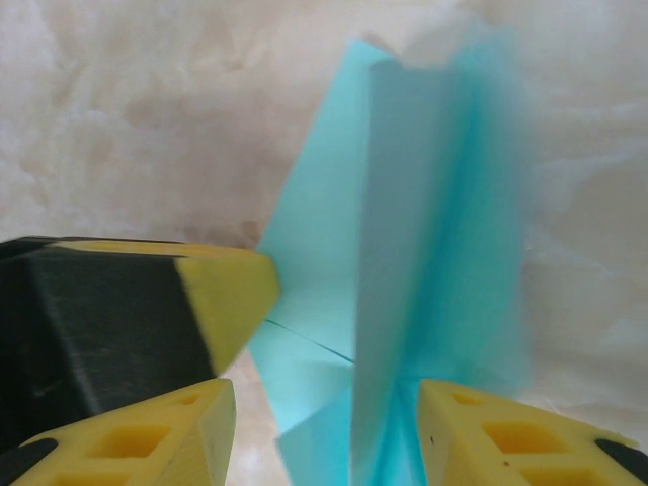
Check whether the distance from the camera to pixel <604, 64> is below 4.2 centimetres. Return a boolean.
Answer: False
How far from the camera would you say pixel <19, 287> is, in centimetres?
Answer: ~8.3 centimetres
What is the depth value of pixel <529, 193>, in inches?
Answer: ~4.3 inches
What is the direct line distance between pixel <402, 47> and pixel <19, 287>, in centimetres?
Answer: ~12.3 centimetres
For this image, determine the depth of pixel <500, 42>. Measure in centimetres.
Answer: ~11.2 centimetres
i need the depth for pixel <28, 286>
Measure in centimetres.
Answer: ~8.3 centimetres
